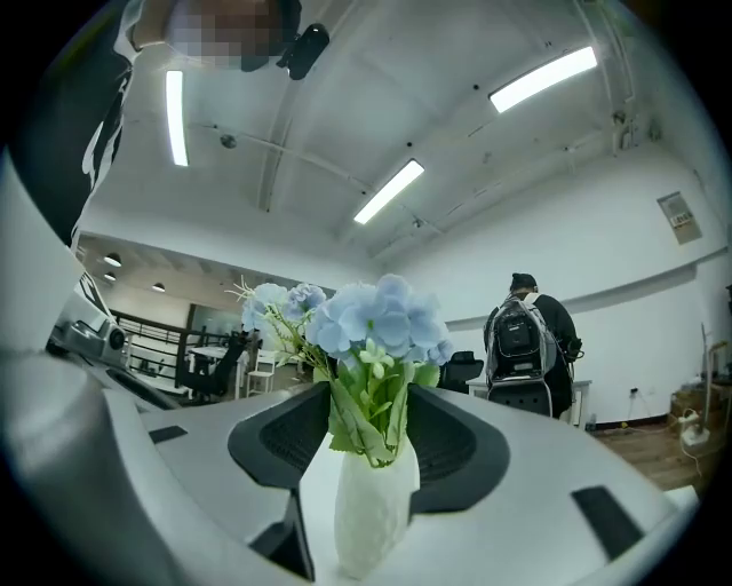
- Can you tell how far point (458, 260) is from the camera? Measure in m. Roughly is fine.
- 2.52 m.
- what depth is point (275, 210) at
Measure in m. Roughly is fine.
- 2.79 m.
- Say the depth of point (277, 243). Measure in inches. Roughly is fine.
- 111 in.
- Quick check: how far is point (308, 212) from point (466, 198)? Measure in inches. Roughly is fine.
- 108 in.
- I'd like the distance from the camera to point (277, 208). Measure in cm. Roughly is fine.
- 277 cm.
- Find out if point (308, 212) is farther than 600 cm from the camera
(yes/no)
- No.
